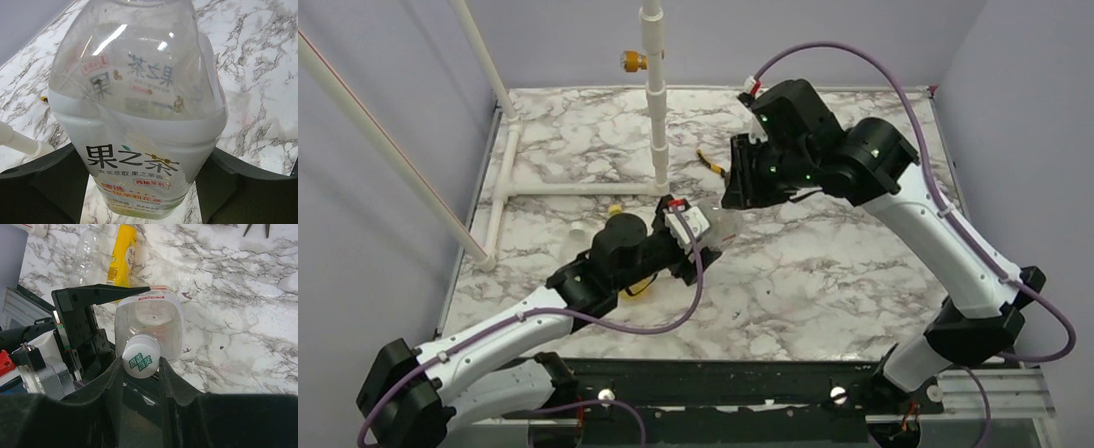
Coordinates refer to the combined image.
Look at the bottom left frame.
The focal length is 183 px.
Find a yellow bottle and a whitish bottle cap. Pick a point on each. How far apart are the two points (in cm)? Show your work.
Yellow bottle: pixel (122, 256), depth ≈ 39.8 cm
Whitish bottle cap: pixel (141, 359), depth ≈ 14.1 cm
Difference across the image ≈ 20.0 cm
Depth difference = 39.8 − 14.1 = 25.7 cm
Distance = √(difference across the image² + depth difference²) = √(20.0² + 25.7²) = 32.6 cm
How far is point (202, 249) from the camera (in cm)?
40.3
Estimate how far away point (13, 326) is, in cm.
65.1
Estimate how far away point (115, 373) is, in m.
0.107
